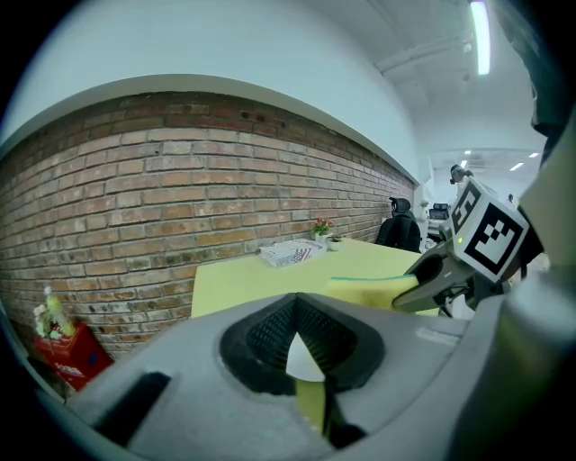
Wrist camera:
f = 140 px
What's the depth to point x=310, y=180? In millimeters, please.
Around 701 mm.

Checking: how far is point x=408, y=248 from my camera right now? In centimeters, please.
I'd estimate 77.7 cm.

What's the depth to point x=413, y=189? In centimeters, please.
217.7 cm or so.

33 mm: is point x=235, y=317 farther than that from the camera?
yes

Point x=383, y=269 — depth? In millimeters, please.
Maybe 396 mm.

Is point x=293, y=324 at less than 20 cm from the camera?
yes

